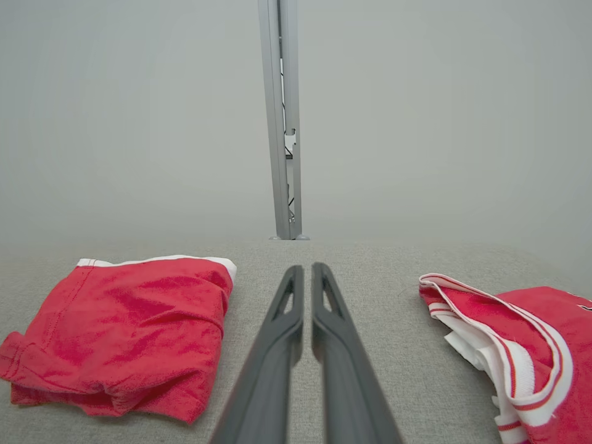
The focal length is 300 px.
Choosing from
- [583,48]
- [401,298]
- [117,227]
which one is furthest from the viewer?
[117,227]

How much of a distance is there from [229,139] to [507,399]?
710 mm

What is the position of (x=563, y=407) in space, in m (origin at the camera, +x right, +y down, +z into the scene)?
(0.172, 0.118, 0.175)

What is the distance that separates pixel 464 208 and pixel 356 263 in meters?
0.49

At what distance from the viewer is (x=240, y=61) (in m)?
0.70

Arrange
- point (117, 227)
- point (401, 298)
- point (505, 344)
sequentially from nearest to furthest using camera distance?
point (505, 344) < point (401, 298) < point (117, 227)

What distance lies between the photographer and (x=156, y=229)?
2.725 feet

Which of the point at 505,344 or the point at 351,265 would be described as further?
the point at 351,265

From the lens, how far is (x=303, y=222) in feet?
2.63

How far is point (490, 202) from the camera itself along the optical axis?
2.396ft

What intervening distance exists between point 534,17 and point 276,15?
52.5 centimetres

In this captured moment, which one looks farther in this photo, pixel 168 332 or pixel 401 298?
pixel 401 298

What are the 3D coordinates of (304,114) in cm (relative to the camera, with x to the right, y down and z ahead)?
(1.9, -24.9, 72.6)

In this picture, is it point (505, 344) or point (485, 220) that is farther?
point (485, 220)

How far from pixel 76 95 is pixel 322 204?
0.64 meters

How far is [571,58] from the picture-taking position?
0.62 m

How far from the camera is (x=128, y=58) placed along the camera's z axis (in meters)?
0.71

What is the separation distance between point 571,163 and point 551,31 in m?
0.29

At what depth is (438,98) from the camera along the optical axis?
2.226 ft

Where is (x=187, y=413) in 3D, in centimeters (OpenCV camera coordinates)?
(-7.1, 12.5, 18.9)

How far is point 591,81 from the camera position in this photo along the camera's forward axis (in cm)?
62.5

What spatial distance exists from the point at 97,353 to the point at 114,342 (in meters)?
0.01

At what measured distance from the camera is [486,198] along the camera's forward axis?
2.387 ft
